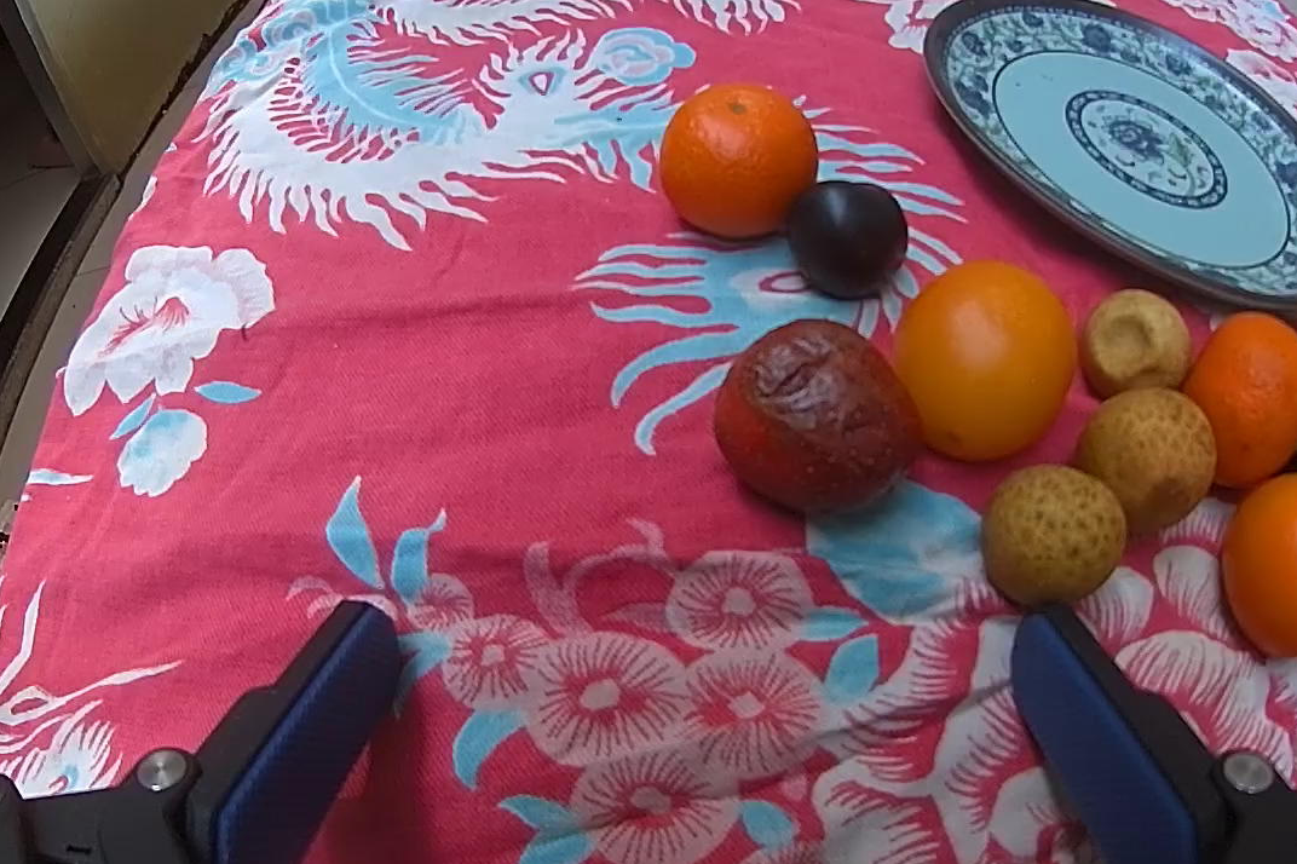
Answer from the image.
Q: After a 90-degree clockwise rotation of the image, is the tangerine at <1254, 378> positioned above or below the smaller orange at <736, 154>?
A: below
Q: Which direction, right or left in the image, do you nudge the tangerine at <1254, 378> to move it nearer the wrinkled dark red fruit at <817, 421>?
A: left
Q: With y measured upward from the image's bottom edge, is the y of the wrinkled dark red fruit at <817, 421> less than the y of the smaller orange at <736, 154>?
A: yes
